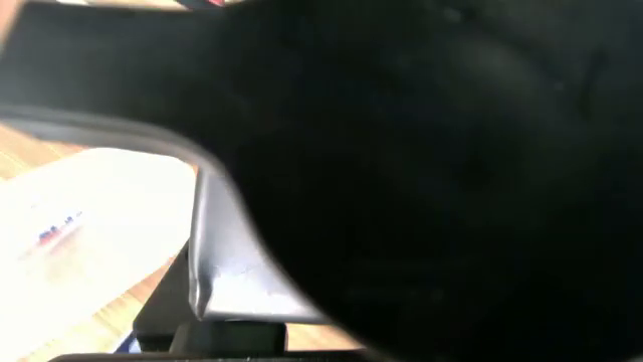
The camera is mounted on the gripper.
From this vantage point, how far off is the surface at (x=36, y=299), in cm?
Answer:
39.8cm.
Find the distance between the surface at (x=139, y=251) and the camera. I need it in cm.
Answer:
48.7cm.
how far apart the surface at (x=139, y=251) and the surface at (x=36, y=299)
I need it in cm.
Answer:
12.5cm.
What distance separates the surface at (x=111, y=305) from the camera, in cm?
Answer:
43.2cm.
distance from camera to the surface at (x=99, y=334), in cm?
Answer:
40.2cm.
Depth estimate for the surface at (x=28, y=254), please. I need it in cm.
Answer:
42.2cm.
